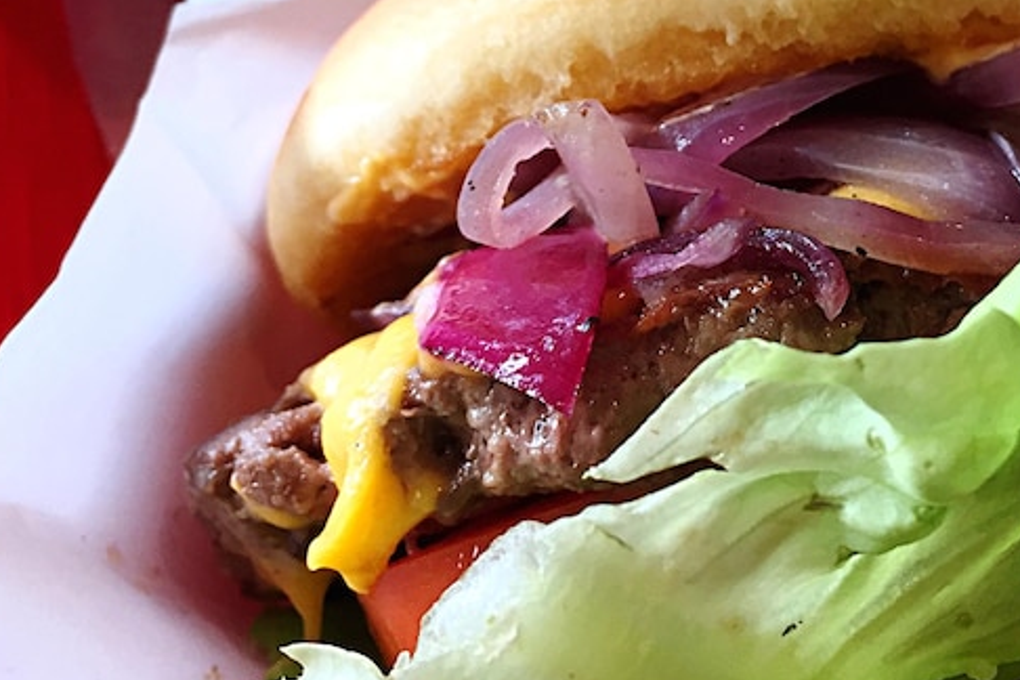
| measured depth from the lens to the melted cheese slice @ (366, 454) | 257mm |
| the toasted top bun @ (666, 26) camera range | 269mm |
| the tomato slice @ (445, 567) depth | 258mm |
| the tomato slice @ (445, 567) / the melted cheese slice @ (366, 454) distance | 15mm |
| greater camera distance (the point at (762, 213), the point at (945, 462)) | the point at (762, 213) |
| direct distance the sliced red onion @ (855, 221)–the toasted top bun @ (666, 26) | 32mm |
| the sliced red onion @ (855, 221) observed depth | 258mm |
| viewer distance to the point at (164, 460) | 296mm |
